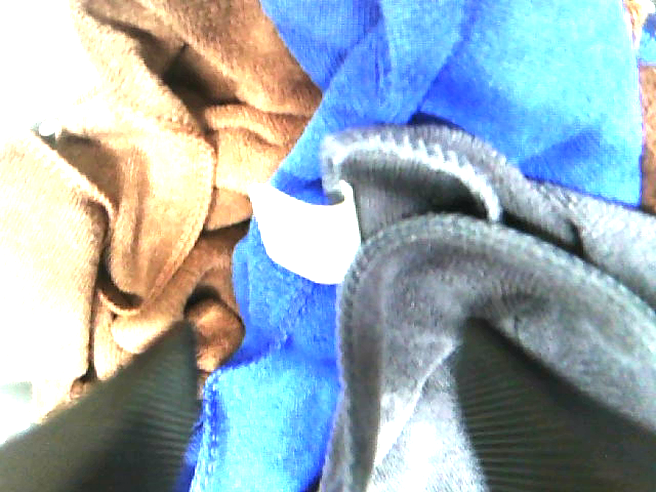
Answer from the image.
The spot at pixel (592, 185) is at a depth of 116 mm.
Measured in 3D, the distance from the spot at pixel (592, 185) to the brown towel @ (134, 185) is 131 mm.
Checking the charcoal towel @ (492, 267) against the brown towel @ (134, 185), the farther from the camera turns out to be the brown towel.
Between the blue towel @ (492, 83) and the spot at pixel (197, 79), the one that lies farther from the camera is the spot at pixel (197, 79).
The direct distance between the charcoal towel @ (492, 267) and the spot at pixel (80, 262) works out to 121 mm.
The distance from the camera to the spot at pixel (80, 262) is 157 mm.
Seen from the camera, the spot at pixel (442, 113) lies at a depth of 112 mm.
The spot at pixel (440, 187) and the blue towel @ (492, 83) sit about 24 mm from each other.
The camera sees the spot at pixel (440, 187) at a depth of 111 mm.
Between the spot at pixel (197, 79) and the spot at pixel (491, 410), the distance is 112 mm.
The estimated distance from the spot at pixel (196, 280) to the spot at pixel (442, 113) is 98 mm.
